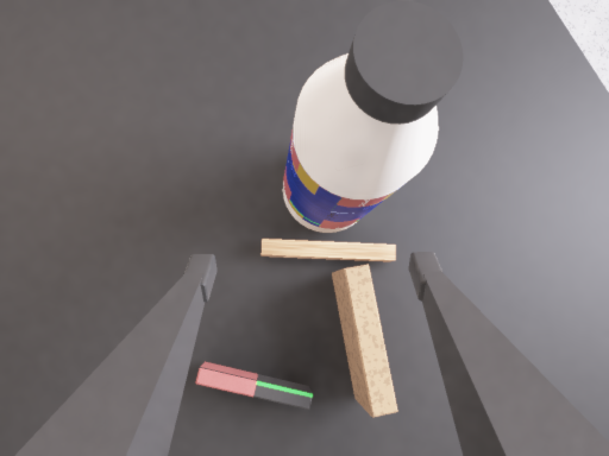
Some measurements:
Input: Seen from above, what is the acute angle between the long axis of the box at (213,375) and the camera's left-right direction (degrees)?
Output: 14
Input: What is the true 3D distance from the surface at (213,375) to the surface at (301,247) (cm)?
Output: 8.1
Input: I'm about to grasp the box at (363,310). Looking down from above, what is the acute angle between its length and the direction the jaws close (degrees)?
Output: 80
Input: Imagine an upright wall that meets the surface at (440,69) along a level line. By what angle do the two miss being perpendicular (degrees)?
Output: 0
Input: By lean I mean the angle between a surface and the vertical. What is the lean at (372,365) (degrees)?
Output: 90
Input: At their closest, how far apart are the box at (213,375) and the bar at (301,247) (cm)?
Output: 6.4
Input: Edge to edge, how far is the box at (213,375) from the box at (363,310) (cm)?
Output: 2.4
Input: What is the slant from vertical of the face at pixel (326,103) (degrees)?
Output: 25
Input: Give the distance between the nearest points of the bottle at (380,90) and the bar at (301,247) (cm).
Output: 0.7
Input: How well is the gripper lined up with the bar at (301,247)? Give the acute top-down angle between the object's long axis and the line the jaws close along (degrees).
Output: 2
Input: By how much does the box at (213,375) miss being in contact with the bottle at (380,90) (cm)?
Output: 8.6
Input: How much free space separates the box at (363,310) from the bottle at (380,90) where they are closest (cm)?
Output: 2.3
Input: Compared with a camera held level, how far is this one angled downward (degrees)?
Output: 79
